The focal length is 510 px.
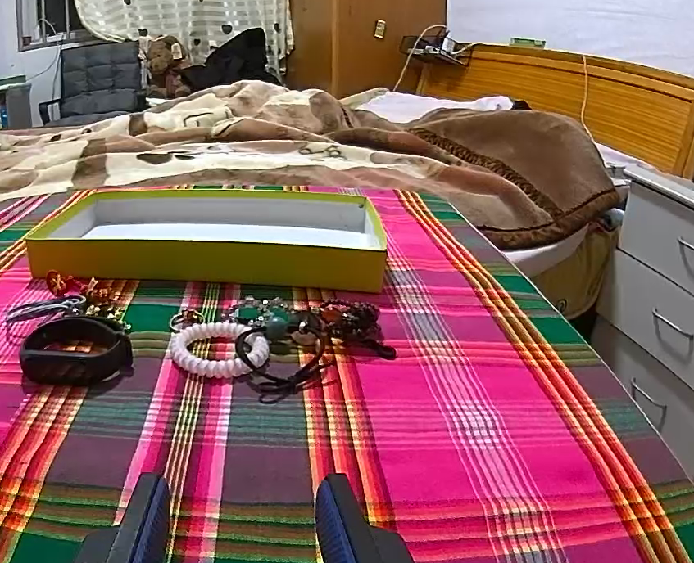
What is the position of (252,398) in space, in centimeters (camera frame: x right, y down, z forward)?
(-4.7, 5.9, 24.4)

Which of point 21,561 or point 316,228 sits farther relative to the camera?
point 316,228

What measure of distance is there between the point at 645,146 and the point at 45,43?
2.864 metres

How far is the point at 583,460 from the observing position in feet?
0.746

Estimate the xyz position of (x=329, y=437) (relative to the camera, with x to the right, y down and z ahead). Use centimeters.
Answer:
(-0.7, 7.1, 22.4)

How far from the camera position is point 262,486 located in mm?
191

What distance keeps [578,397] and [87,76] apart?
9.213 ft

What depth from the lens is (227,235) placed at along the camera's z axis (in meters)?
0.453

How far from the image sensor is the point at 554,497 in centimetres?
20.2

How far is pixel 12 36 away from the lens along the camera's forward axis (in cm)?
215.4

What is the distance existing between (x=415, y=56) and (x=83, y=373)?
2.242 metres

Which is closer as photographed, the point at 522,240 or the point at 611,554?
the point at 611,554

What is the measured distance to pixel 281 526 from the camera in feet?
0.566

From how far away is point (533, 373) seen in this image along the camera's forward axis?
0.976 ft

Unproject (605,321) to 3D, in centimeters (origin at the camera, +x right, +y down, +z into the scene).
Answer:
(55.0, 6.1, 96.5)

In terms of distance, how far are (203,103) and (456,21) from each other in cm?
129.2

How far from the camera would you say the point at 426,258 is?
0.452 meters

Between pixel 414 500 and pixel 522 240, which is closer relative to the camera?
pixel 414 500

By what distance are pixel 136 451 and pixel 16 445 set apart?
2.36 inches

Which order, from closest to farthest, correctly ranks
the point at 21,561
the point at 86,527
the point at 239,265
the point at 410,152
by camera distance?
1. the point at 21,561
2. the point at 86,527
3. the point at 239,265
4. the point at 410,152

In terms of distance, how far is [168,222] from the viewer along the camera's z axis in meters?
0.487

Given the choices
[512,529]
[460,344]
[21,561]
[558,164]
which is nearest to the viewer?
[21,561]

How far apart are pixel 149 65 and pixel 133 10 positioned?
1.233 feet
